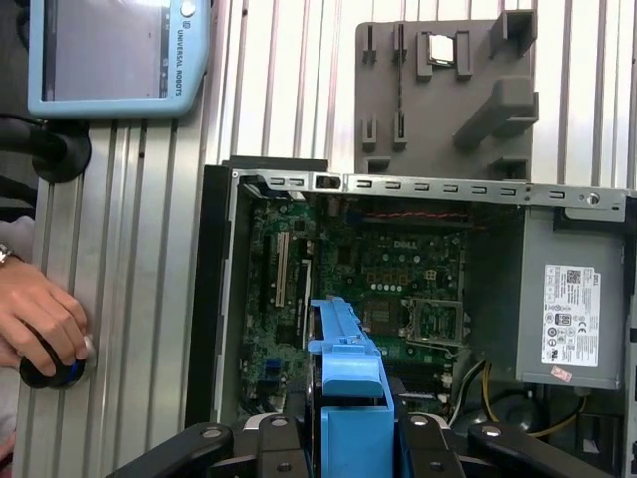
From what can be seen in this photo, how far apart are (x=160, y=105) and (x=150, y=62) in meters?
0.058

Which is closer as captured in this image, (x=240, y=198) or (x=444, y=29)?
(x=240, y=198)

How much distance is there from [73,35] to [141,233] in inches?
10.24

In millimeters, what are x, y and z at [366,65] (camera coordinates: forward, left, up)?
(482, -62, 218)

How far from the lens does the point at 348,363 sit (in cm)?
12.6

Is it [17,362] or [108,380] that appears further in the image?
[108,380]

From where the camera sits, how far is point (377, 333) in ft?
1.487

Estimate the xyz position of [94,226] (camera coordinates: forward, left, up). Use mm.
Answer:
(507, 287, 22)

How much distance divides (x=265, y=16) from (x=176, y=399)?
49.8 cm

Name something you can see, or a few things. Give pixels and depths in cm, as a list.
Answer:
- blue tablet (113, 55): 48.1 cm
- bracket (348, 397): 12.3 cm

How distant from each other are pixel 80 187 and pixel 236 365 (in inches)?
12.56

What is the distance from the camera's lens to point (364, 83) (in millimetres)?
481

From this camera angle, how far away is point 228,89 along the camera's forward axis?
0.502 meters

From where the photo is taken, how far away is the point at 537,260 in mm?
312

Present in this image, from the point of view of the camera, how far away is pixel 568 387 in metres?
0.397

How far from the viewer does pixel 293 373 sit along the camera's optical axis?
0.461 m

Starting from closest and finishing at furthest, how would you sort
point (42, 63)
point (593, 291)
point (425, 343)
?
point (593, 291), point (425, 343), point (42, 63)

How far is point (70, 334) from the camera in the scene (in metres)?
0.458
